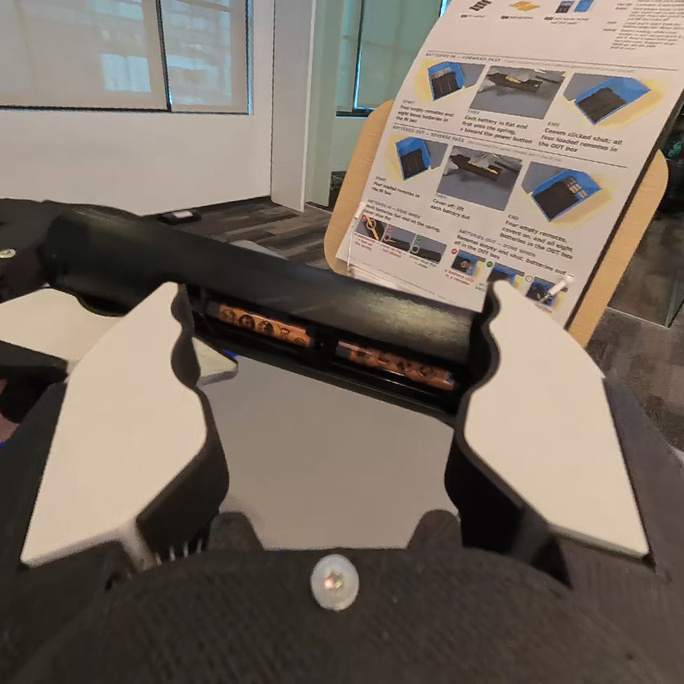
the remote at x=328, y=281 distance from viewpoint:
0.14m
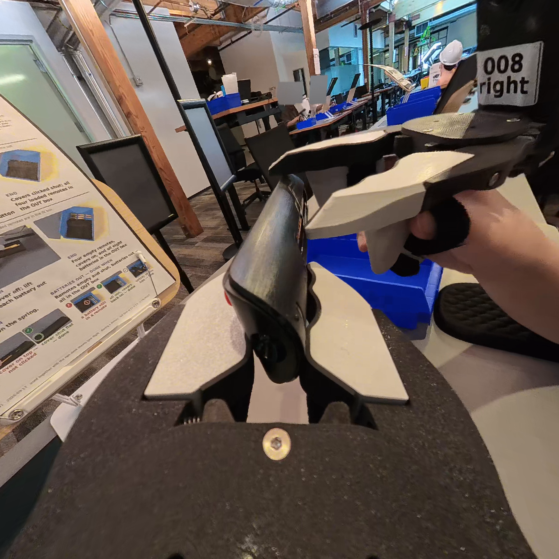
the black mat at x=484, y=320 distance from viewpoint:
0.35m
